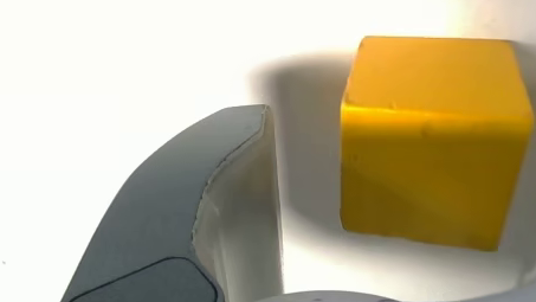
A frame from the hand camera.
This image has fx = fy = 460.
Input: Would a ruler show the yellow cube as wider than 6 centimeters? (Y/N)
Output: N
